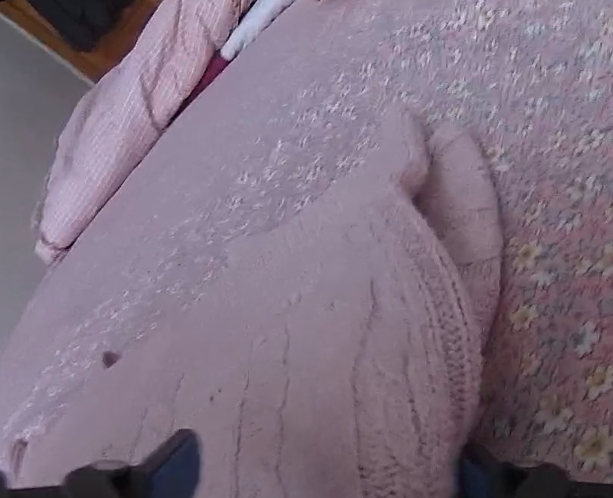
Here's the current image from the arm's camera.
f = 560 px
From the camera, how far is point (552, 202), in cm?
I'd estimate 18.0 centimetres.
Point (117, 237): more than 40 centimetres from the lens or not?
yes
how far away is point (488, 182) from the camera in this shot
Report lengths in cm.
Maybe 20.9 centimetres.
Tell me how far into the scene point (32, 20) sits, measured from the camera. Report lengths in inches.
Looks like 130.4 inches.
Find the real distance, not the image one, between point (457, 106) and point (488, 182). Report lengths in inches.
About 3.1 inches.
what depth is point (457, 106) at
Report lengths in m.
Roughly 0.272 metres.
